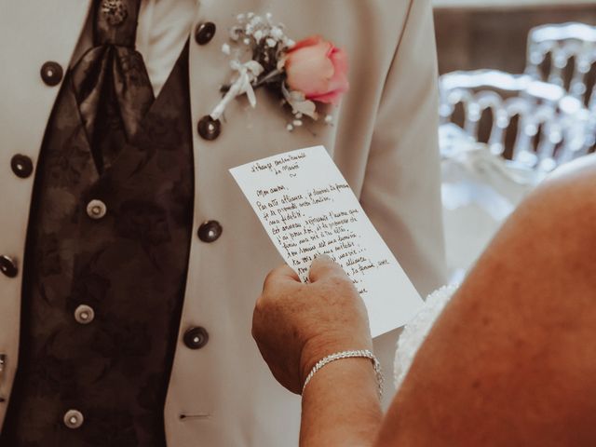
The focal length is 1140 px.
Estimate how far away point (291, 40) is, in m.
1.151
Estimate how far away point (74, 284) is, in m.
1.148
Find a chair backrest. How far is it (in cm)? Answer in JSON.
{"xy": [522, 101], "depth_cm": 258.1}
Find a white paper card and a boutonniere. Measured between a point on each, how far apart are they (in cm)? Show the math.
White paper card: at (327, 228), depth: about 102.5 cm
Boutonniere: at (283, 69), depth: about 113.6 cm
Offset across the image: about 16.4 cm
Depth offset = 113.6 - 102.5 = 11.1 cm
Straight-line distance = sqrt(offset across the image^2 + depth offset^2) = sqrt(16.4^2 + 11.1^2) = 19.8 cm
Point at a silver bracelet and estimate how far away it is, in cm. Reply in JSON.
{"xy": [348, 356], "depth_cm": 91.3}
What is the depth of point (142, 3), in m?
1.161
